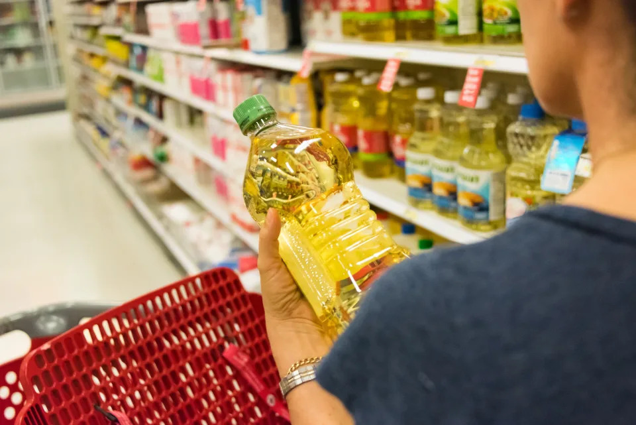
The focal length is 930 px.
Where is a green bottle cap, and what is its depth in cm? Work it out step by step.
Position in the image: (252, 111)
Opposite edges: (236, 122), (267, 101)
Span in the image = √((267 - 236)² + (122 - 101)²) = 37 px
True span ≈ 3.7 cm
Distance from the camera = focal length · true span / span in the image = 930 · 3.7 / 37 = 93.0 cm
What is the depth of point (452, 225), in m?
1.25
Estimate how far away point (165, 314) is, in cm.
104.8
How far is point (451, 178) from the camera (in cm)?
126.3
